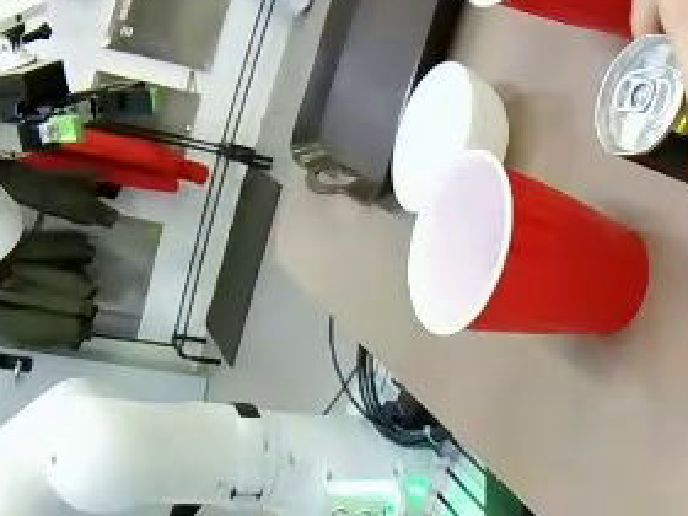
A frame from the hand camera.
Operator: depth from camera for the spot at pixel <657, 55>
Robot: 329 mm
Operator: depth of the spot at pixel <143, 342>
Robot: 3968 mm
Operator: Camera-to-spot at pixel <563, 423> range?
Robot: 513 mm
Operator: Checking: how far is the spot at pixel <303, 359> from my camera right now?
Robot: 3101 mm
Operator: How far does the spot at pixel <573, 487> lie from the point of view of this shot?
Robot: 490 mm
Operator: Depth of the spot at pixel <217, 185> from the viewer?
Robot: 3887 mm
